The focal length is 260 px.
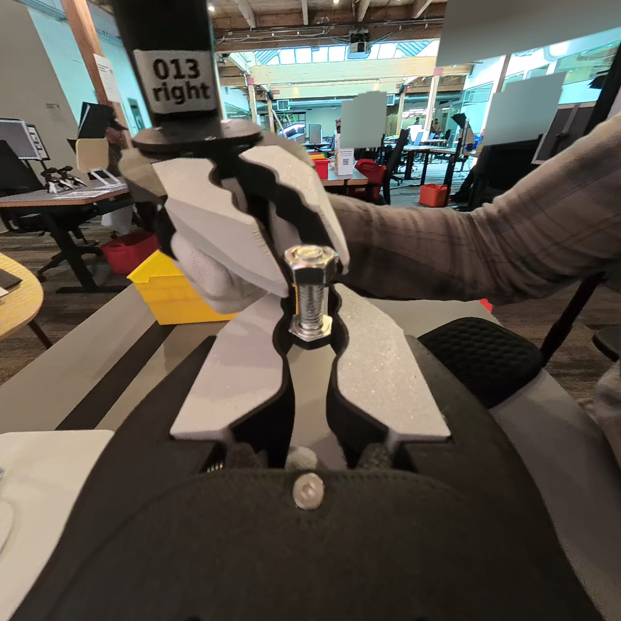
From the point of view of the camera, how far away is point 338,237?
0.306 feet

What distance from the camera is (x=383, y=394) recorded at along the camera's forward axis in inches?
2.83

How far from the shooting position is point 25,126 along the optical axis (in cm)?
238.1

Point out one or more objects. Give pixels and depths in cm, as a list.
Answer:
- plaid sleeve (470, 242): 28.1 cm
- grey counter (84, 353): 41.9 cm

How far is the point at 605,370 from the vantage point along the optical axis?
129.7 centimetres

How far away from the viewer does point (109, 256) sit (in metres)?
2.304

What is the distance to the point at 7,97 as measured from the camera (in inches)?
187.67

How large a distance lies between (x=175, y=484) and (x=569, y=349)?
6.600ft

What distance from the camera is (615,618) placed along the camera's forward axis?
17.5cm

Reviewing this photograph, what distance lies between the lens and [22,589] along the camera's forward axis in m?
0.194

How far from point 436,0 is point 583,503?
774.2cm

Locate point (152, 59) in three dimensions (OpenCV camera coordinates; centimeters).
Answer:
(-8.3, -13.2, 13.7)

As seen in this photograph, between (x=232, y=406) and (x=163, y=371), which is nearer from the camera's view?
(x=232, y=406)

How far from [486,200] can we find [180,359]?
107.13 inches

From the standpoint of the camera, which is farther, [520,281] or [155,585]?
[520,281]

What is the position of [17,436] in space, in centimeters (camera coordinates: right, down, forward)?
(-33.5, 14.4, 29.7)

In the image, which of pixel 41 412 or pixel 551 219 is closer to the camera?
pixel 551 219

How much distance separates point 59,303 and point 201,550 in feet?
9.020
